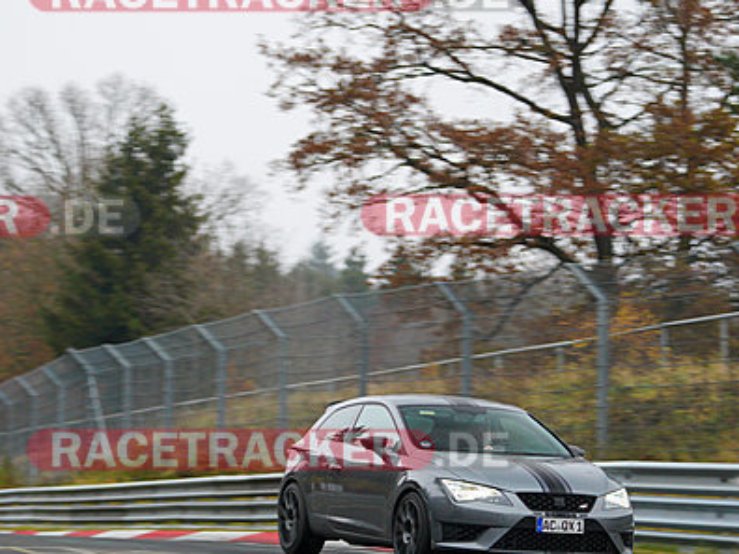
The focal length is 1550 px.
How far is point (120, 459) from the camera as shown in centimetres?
2721

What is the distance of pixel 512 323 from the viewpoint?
18.1m

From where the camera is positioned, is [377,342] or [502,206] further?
[502,206]

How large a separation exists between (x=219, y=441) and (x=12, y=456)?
34.7 ft

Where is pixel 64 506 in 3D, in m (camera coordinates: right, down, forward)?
(-5.42, 4.09, 27.38)

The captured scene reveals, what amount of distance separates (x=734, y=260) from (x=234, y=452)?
33.6 feet

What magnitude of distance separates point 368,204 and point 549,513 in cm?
1720

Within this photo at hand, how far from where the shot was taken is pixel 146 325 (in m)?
56.3

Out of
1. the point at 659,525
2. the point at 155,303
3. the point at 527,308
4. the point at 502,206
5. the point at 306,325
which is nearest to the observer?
the point at 659,525

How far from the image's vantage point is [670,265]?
16530mm

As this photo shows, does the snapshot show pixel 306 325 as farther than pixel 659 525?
Yes

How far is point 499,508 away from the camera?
12129 millimetres

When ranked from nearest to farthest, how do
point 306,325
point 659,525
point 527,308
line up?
point 659,525
point 527,308
point 306,325

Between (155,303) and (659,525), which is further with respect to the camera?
(155,303)

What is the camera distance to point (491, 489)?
12258 millimetres

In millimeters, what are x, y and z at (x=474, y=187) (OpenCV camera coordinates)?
(1930, -1648, 28742)

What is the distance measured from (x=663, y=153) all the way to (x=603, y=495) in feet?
54.9

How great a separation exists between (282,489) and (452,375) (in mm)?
4266

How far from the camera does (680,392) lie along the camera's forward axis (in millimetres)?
16098

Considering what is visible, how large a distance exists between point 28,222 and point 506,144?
133ft

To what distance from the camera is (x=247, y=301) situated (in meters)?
55.9

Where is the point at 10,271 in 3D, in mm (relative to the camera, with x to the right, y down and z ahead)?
(-14925, -229, 63766)

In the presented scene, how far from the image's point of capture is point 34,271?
62.7 m
